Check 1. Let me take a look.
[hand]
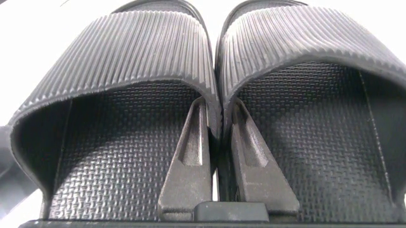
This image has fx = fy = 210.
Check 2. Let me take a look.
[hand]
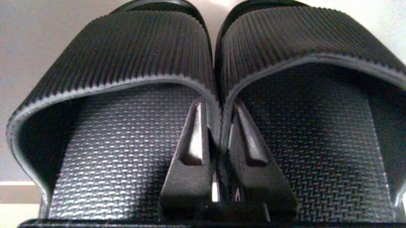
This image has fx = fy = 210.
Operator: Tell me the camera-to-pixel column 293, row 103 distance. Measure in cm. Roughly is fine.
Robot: About 21 cm.
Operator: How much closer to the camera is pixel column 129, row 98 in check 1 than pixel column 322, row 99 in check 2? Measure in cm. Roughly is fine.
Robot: 5 cm.
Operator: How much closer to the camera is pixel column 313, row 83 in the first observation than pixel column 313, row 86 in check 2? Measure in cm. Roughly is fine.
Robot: 5 cm.
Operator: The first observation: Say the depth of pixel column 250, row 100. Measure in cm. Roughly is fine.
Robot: About 15 cm.
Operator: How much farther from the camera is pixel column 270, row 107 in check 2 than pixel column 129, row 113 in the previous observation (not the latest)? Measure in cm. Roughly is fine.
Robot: 5 cm.
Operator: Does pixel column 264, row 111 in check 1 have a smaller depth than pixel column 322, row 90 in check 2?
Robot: Yes.
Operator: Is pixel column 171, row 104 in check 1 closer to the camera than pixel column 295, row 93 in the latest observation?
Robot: Yes.
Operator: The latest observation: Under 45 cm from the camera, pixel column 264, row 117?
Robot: Yes.
